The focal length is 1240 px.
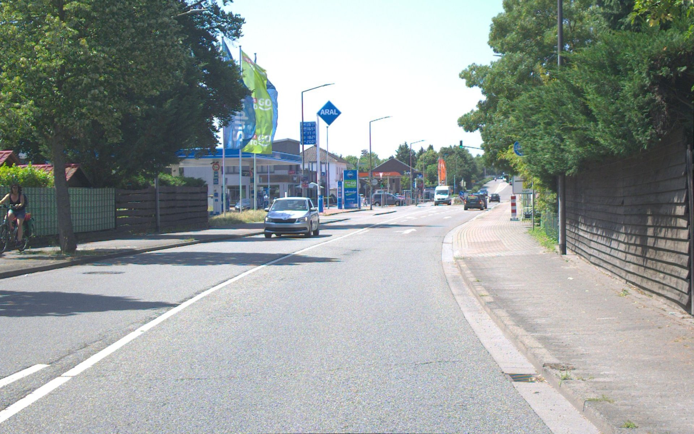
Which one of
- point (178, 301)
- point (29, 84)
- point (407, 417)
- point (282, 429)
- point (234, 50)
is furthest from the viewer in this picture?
point (234, 50)

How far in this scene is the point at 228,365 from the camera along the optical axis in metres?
10.8

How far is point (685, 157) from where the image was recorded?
14.3 m

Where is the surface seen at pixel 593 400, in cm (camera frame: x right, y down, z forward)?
(171, 128, 850)

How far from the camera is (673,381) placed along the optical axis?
374 inches

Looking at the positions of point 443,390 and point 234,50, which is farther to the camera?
point 234,50

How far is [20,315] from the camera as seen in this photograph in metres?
14.7

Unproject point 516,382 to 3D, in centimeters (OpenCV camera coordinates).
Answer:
(140, 137, 1006)

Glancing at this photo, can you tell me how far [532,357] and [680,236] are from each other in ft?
12.8

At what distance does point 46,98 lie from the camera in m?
28.4

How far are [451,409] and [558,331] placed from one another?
14.7 ft

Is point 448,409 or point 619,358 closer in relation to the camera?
point 448,409

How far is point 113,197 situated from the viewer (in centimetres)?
4237

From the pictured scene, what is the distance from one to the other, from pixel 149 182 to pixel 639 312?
114 ft

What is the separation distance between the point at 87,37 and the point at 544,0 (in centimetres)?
2450

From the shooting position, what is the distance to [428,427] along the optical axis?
8014 millimetres

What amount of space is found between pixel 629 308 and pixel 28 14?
1808 centimetres

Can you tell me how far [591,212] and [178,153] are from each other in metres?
20.8

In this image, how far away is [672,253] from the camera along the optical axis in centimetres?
1538

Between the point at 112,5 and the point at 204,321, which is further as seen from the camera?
the point at 112,5

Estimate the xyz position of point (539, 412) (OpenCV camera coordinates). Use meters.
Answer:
(1.35, 1.38, 8.58)

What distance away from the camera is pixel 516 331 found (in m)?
13.2

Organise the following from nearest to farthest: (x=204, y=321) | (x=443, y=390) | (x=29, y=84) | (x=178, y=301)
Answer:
(x=443, y=390), (x=204, y=321), (x=178, y=301), (x=29, y=84)
